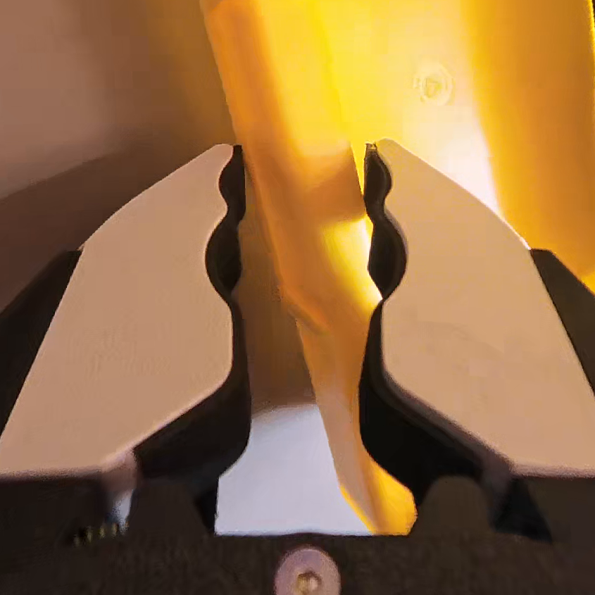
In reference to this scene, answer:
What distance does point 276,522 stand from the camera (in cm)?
20.5

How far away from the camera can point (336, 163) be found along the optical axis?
0.382 feet

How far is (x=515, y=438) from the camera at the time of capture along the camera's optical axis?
0.070 meters

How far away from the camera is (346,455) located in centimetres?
15.4

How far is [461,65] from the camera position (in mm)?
175

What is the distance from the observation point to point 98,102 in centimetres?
14.2

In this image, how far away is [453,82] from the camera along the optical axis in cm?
17.6

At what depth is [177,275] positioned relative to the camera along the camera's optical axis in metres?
0.090

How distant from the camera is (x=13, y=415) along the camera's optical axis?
73 millimetres

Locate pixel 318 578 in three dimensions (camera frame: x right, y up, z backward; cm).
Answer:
(0.2, -2.4, -5.8)
